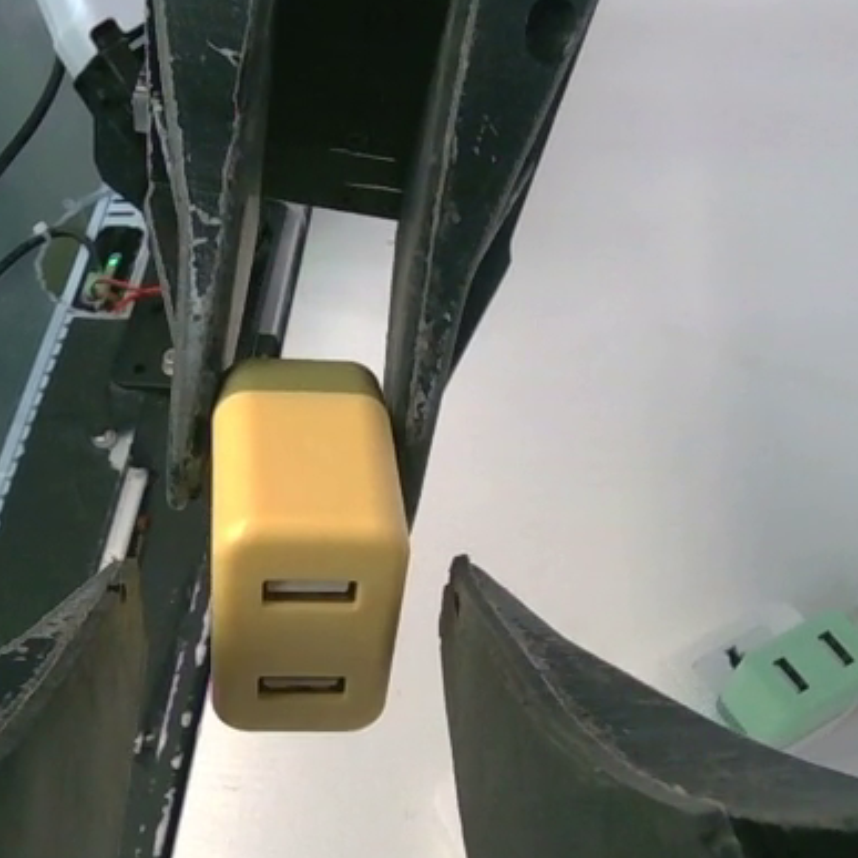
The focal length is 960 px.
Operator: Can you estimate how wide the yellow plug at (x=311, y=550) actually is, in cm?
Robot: Something like 2.5 cm.
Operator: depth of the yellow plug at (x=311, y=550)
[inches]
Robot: The camera is 4.8 in from the yellow plug at (x=311, y=550).
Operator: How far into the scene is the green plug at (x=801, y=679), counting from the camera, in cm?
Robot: Approximately 30.7 cm.
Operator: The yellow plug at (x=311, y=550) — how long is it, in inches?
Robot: Roughly 2.1 in.
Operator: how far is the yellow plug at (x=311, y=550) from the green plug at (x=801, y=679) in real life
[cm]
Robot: Roughly 25.1 cm in a straight line.
